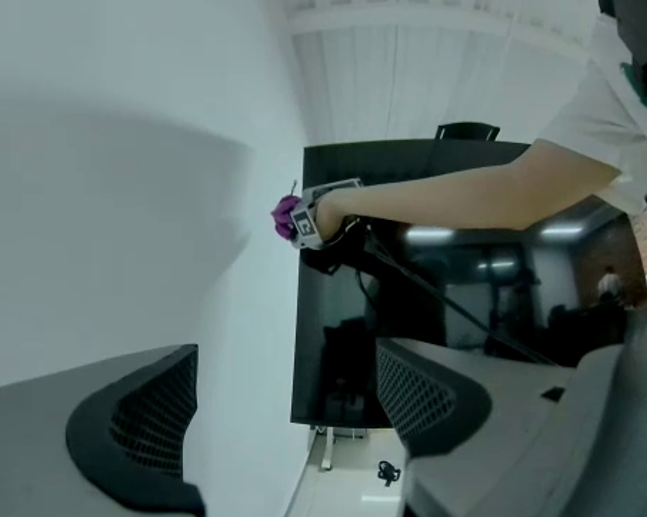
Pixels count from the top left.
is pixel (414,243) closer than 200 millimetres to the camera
no
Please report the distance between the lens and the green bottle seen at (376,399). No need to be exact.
no green bottle visible
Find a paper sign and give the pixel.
not in the image
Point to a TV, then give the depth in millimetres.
(339,304), 430 millimetres
